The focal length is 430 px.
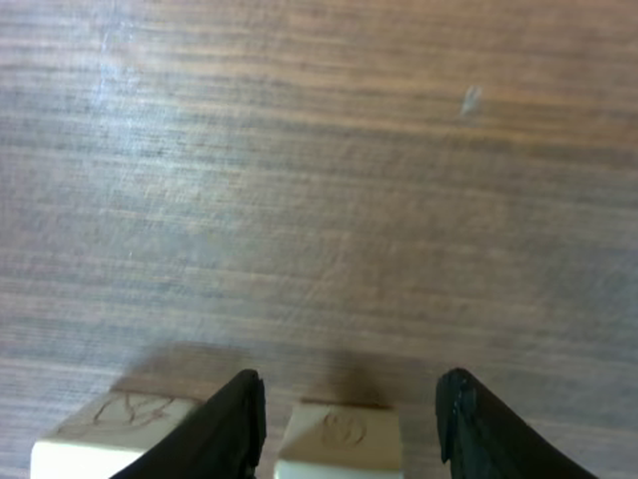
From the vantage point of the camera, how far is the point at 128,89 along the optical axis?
13.2 cm

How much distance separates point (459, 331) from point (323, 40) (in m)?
0.092

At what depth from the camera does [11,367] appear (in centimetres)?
14.5

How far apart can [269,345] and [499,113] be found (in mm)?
95

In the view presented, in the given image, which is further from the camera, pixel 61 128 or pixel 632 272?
pixel 61 128

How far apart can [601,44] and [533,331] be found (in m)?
0.083

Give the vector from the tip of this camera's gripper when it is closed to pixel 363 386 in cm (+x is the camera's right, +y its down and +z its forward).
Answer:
(0.6, 1.0, 3.4)

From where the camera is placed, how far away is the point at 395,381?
5.01 inches

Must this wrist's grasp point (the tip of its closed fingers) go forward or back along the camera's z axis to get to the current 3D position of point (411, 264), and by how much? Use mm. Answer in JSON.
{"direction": "forward", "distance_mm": 29}

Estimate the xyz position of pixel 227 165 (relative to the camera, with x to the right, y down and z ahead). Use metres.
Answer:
(-0.026, -0.022, 0.129)

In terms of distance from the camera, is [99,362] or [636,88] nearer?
[636,88]

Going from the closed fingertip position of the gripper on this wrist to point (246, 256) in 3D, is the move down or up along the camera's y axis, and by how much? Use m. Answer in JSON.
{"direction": "up", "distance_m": 0.029}

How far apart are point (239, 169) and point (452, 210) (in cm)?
6.3

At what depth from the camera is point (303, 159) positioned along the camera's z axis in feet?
0.413

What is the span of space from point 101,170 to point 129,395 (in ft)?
0.225

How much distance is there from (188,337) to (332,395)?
0.048 metres

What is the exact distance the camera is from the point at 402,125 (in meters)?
0.121

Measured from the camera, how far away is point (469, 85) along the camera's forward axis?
0.117m

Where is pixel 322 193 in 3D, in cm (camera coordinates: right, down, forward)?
(0.1, -1.3, 12.6)

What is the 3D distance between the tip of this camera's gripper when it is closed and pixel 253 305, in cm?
4.8

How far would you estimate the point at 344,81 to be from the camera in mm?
123

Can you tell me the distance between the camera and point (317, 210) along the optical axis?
0.415 feet

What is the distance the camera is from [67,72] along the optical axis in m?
0.134

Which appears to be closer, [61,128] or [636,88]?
[636,88]

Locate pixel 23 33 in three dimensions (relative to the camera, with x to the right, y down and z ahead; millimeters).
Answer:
(-87, -61, 135)
